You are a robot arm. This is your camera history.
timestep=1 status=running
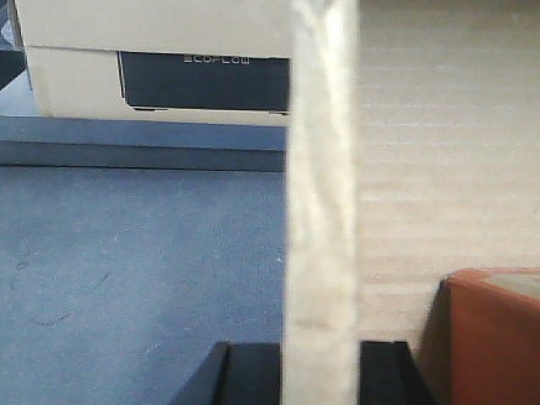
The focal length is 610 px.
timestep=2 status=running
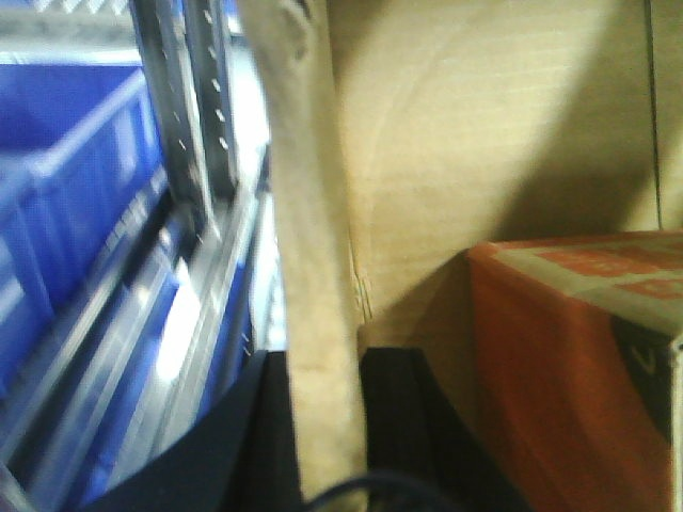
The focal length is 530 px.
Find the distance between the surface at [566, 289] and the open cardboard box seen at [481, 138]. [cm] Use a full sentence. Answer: The 3D distance between the surface at [566, 289] and the open cardboard box seen at [481, 138] comes to 11.2 cm.
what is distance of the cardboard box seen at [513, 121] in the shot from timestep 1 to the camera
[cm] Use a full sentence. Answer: Relative to the camera, the cardboard box seen at [513, 121] in the shot from timestep 1 sits at a depth of 24.9 cm.
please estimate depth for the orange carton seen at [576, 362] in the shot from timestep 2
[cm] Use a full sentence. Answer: The depth at the orange carton seen at [576, 362] in the shot from timestep 2 is 13.8 cm.
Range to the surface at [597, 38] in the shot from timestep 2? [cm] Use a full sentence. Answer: From the lens, the surface at [597, 38] in the shot from timestep 2 is about 23.3 cm away.
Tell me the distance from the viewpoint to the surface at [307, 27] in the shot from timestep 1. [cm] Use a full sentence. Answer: The estimated depth of the surface at [307, 27] in the shot from timestep 1 from the camera is 7.5 cm.
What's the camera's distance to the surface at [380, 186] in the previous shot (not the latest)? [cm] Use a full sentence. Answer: The estimated depth of the surface at [380, 186] in the previous shot (not the latest) from the camera is 24.5 cm.
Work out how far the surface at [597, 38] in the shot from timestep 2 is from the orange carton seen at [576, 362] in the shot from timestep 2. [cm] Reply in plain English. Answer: Straight-line distance, the surface at [597, 38] in the shot from timestep 2 to the orange carton seen at [576, 362] in the shot from timestep 2: 16.1 cm.
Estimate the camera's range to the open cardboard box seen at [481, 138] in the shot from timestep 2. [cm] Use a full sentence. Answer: From where the picture was taken, the open cardboard box seen at [481, 138] in the shot from timestep 2 is about 23.6 cm away.
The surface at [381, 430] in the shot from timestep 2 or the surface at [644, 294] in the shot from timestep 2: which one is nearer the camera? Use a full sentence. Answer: Checking the surface at [381, 430] in the shot from timestep 2 against the surface at [644, 294] in the shot from timestep 2, the one with less depth is the surface at [381, 430] in the shot from timestep 2.
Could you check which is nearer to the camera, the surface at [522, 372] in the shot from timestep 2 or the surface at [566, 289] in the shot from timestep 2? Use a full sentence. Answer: Measured from the camera, the closer of the surface at [522, 372] in the shot from timestep 2 and the surface at [566, 289] in the shot from timestep 2 is the surface at [566, 289] in the shot from timestep 2.
